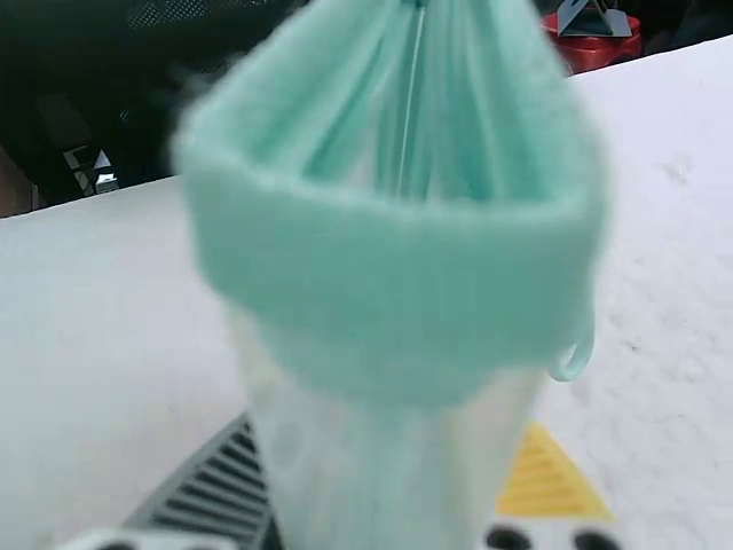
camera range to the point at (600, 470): 0.23 m.
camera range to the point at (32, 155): 1.25 m.
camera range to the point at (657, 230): 0.35 m.
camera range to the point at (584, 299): 0.31 m.
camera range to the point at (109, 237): 0.39 m.
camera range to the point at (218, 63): 0.52 m.
